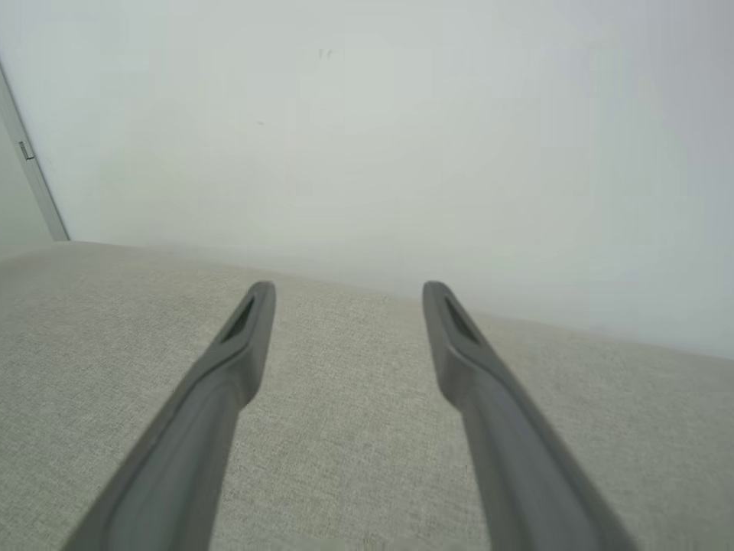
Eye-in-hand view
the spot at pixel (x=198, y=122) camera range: 57.3 centimetres.
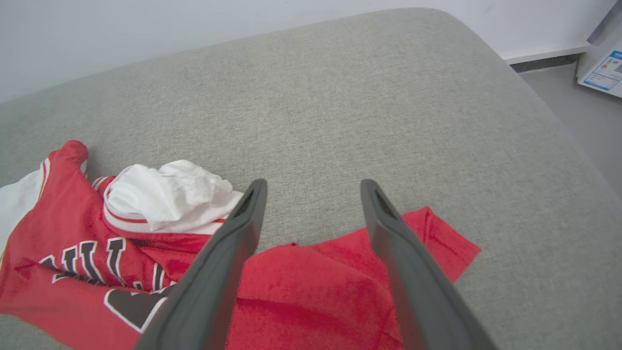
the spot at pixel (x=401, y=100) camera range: 25.9 centimetres.
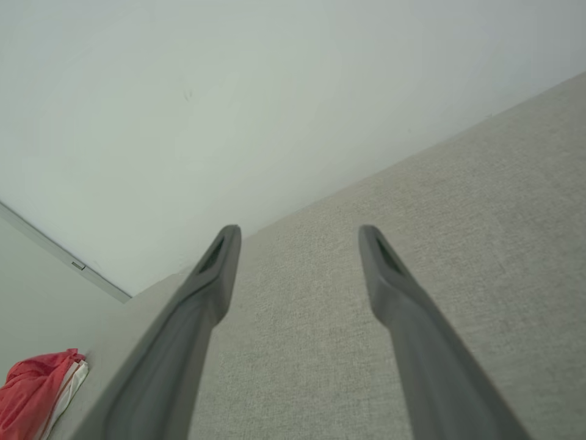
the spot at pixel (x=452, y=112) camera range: 51.4 centimetres.
